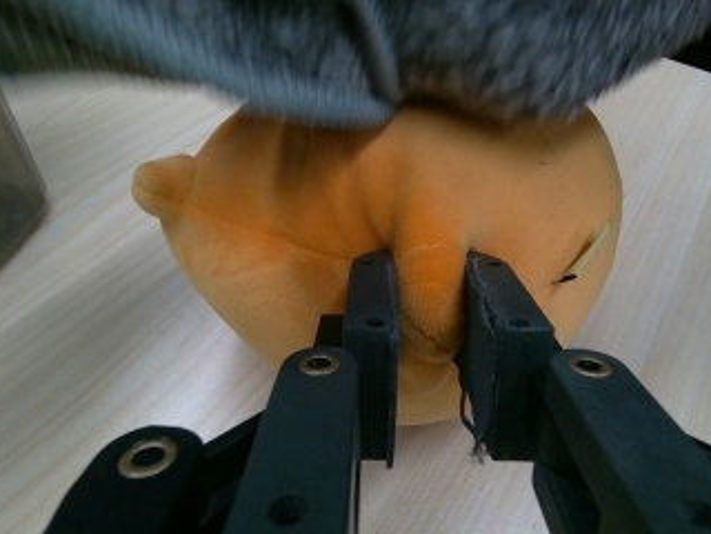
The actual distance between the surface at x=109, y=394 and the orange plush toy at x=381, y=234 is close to 0.131 m.
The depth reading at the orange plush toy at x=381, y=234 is 0.106 m.
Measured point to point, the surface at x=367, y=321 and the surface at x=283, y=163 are 0.051 m apart.
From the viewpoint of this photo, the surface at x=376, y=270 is 0.097 m away.
